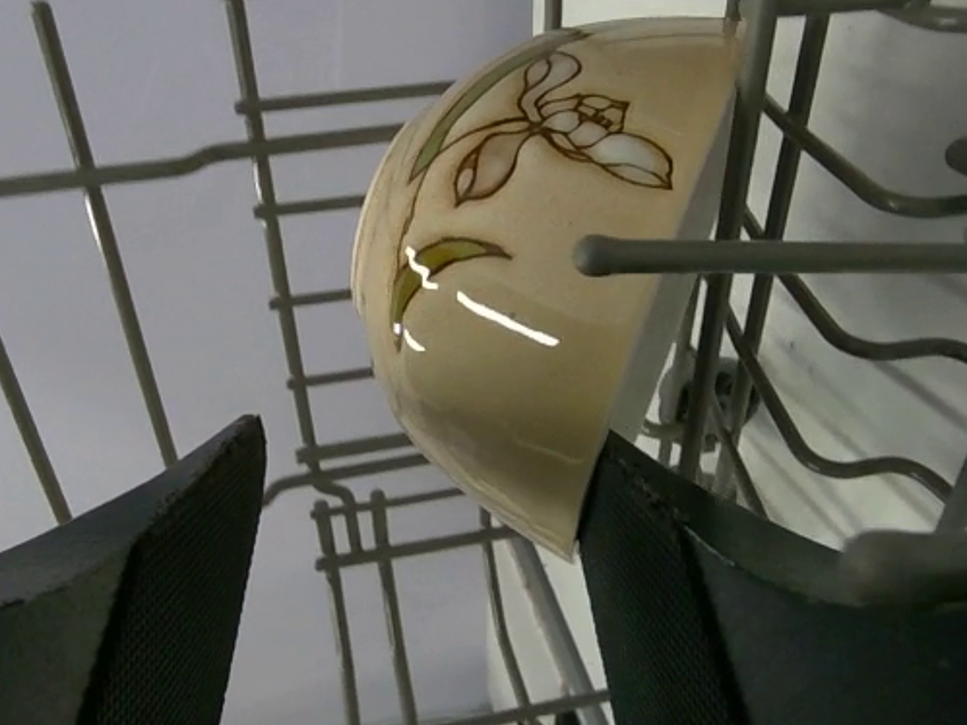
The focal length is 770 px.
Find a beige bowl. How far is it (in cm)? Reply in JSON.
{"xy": [510, 357], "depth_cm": 10.9}
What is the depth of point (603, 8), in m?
0.354
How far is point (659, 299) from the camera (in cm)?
10.9
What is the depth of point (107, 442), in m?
0.598
